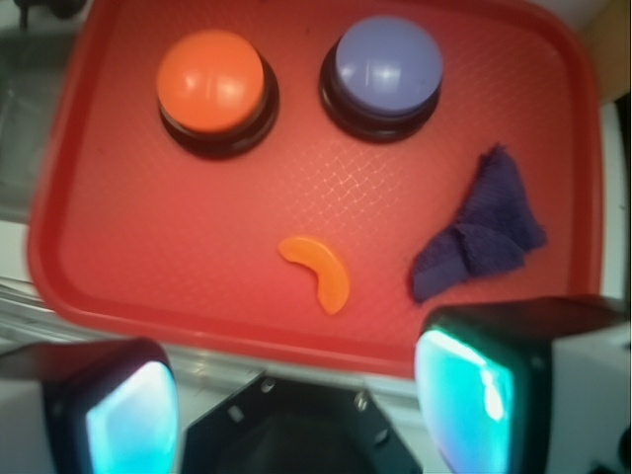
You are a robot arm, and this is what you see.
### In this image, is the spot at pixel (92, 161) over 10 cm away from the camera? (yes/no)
Yes.

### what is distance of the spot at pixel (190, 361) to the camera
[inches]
8.6 in.

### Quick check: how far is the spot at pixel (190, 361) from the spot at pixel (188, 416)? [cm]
3.7 cm.

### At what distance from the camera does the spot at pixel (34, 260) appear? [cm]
21.3 cm.

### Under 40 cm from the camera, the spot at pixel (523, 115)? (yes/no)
Yes.

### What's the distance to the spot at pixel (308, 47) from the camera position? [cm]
24.1 cm.

